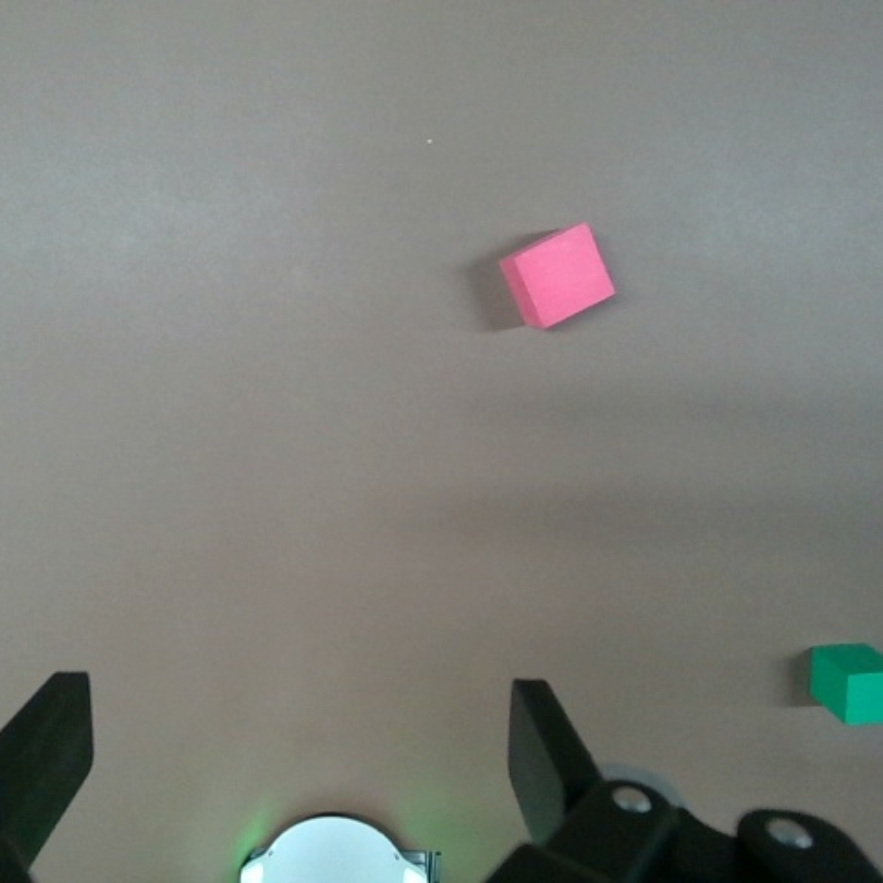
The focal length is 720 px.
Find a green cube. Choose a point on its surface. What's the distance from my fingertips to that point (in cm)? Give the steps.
Where the fingertips would meet: pixel (301, 719), depth ~ 16.4 cm
Green cube: pixel (858, 681), depth ~ 60.9 cm
Ahead = object depth - fingertip depth = 60.9 - 16.4 = 44.5 cm
Right of the fingertips ~ 45.2 cm
Down from the fingertips ~ 13.8 cm
Distance = sqrt(ahead**2 + right**2 + down**2) = sqrt(44.5**2 + 45.2**2 + 13.8**2) = 64.9 cm
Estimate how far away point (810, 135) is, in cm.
56.5
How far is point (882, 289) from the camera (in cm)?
58.9
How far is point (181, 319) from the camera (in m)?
0.61
